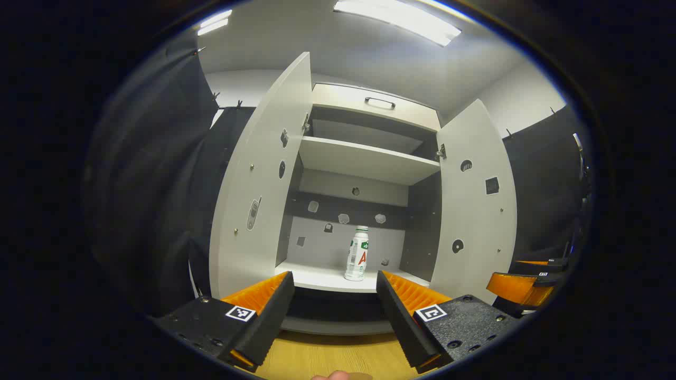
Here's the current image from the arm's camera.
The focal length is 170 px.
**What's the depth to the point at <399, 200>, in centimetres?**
75.6 centimetres.

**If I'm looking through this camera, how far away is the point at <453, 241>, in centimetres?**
37.9 centimetres.

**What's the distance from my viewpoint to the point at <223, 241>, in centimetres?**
15.4 centimetres.

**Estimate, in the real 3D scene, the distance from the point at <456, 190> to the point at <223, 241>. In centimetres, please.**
55.9 centimetres.

